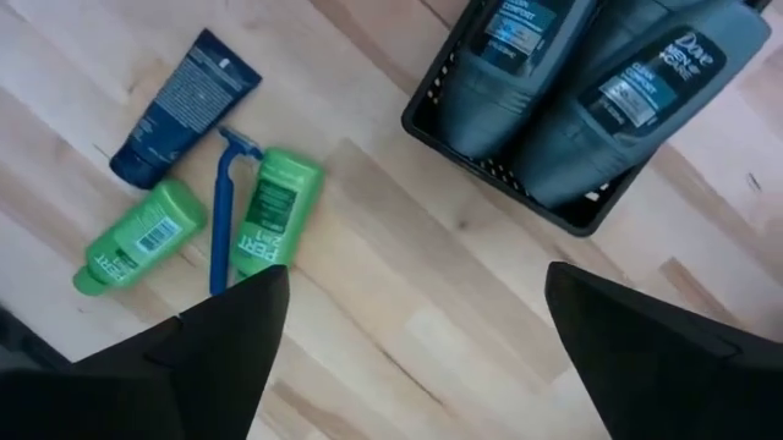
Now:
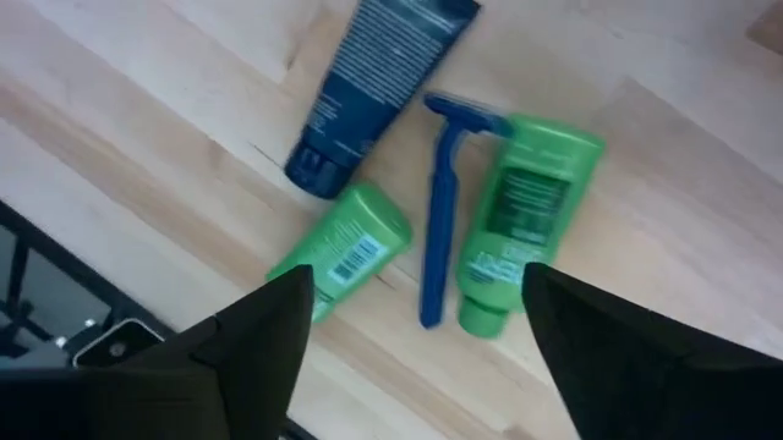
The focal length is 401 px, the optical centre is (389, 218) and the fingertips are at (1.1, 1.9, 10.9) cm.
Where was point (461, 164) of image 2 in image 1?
[236, 174]
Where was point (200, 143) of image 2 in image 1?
[50, 140]
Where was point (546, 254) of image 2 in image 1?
[283, 239]
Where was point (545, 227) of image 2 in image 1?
[282, 221]
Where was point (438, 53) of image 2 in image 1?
[229, 102]
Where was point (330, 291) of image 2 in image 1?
[136, 258]
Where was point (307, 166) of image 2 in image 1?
[129, 165]
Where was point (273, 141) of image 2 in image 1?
[111, 144]
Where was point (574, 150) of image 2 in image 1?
[299, 173]
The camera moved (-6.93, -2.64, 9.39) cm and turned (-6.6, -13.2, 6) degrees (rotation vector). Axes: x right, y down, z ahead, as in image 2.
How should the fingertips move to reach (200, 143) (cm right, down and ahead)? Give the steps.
Same point in image 1: (50, 140)
Lens distortion: small, but there's too little parallax to triangulate reliably
Estimated depth ≈ 21.5 cm
Right of the camera = (x − centre x) × depth / focal length = (200 − 389) × 21.5 / 401 = -10.1 cm
Down from the camera = (y − centre y) × depth / focal length = (143 − 218) × 21.5 / 401 = -4.0 cm
From the fingertips = (right, down, depth) − fingertips = (-10.1, -4.0, 21.5) − (1.1, 1.9, 10.9) = (-11.2, -5.9, 10.6) cm
Would the fingertips close on that exact spot? no
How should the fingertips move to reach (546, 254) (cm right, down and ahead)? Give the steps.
Same point in image 1: (283, 239)
Lens distortion: small
Corrected for the turn = (283, 239) rotated by (6.6, 13.2, -6) degrees = (378, 199)
Parallax in x = 378 − 546 = -168 px
Pixels from centre = 378 − 389 = -11 px
Depth = (focal length × move right − pixels from centre × move ahead) / parallax = (401 × (-6.93) − (-11) × 9.39) / (-168) = (-2778.93 − (-103.29)) / (-168) = -2675.64 / (-168) = 15.9 cm
Right of the camera = (x − centre x) × depth / focal length = (546 − 389) × 15.9 / 401 = 6.2 cm
Down from the camera = (y − centre y) × depth / focal length = (254 − 218) × 15.9 / 401 = 1.4 cm
From the fingertips = (right, down, depth) − fingertips = (6.2, 1.4, 15.9) − (1.1, 1.9, 10.9) = (5.1, -0.5, 5.0) cm
Would the fingertips close on that exact spot? no
